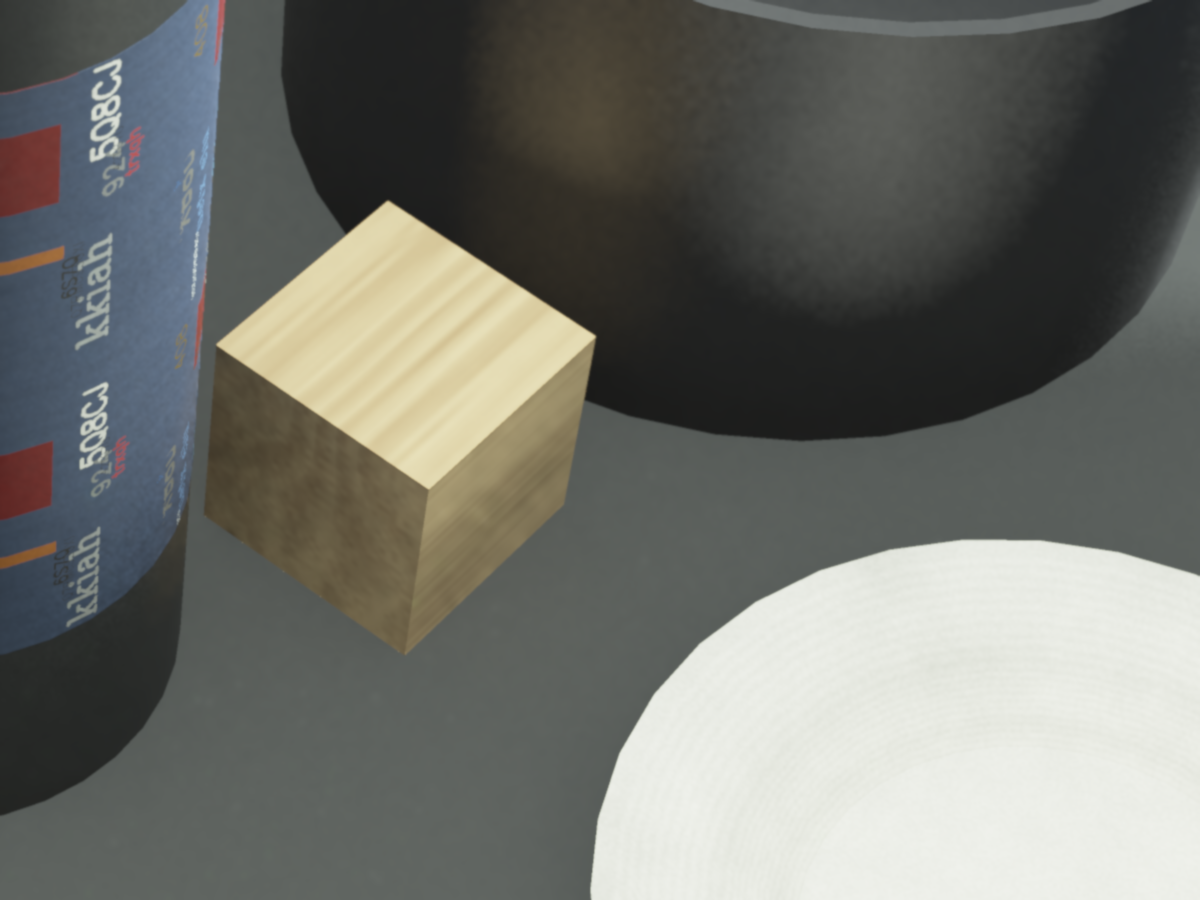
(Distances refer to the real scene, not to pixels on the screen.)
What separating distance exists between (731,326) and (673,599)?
44 millimetres

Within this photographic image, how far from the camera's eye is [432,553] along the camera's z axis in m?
0.567

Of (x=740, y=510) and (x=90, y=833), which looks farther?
(x=740, y=510)

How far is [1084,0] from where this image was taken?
693mm

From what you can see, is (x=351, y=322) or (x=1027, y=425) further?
(x=1027, y=425)

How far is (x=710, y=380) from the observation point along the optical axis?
23.96 inches

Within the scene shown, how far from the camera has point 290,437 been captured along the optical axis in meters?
0.566

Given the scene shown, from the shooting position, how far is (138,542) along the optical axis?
0.527 m

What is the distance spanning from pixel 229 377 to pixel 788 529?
9.9cm

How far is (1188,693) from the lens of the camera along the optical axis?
58.3cm

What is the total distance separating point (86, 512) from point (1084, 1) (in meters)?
0.258

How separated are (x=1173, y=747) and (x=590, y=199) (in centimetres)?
12.4

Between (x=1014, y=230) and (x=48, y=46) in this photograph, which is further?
(x=1014, y=230)

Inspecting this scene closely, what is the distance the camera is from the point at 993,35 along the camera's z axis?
21.63 inches

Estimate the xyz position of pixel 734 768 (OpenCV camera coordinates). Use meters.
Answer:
(0.020, 0.048, 0.562)

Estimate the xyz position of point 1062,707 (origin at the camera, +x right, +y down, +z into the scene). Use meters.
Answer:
(0.072, 0.040, 0.583)

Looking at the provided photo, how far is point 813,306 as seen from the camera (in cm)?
59.4
